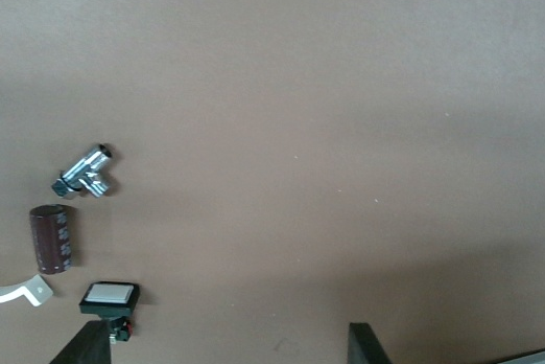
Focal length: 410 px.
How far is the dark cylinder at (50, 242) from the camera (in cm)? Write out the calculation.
Real span ≈ 6.4 cm
Edges: (46, 206), (55, 273)
Apparent span = √((55 - 46)² + (273 - 206)²) = 68 px
Depth = focal length × real span / apparent span = 410 × 6.4 / 68 = 38.6 cm
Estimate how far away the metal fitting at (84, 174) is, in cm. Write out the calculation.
Real span ≈ 3.5 cm
Edges: (75, 163), (101, 195)
Apparent span = √((101 - 75)² + (195 - 163)²) = 41 px
Depth = focal length × real span / apparent span = 410 × 3.5 / 41 = 35.0 cm
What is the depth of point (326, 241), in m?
0.387
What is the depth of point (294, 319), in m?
0.416
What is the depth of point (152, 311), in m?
0.419
